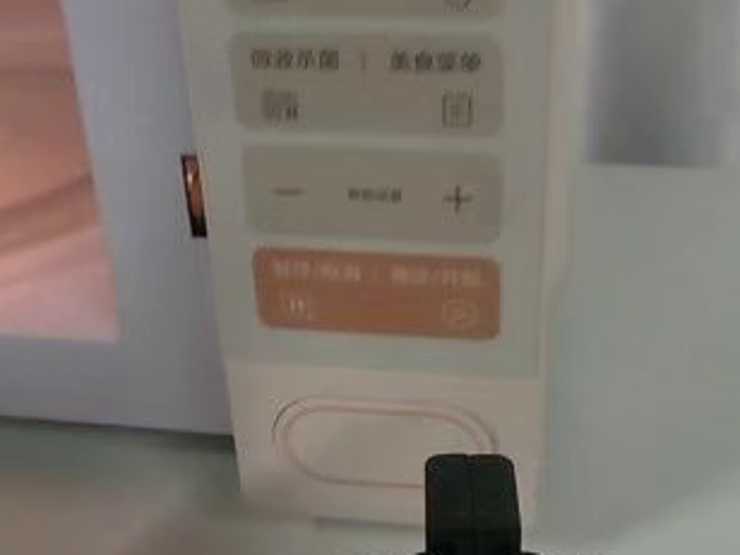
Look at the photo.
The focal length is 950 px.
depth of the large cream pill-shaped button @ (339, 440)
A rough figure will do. In camera coordinates, the large cream pill-shaped button @ (339, 440) has a depth of 25 centimeters.
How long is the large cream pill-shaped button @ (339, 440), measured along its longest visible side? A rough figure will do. End to end, the large cream pill-shaped button @ (339, 440) spans about 6 centimeters.
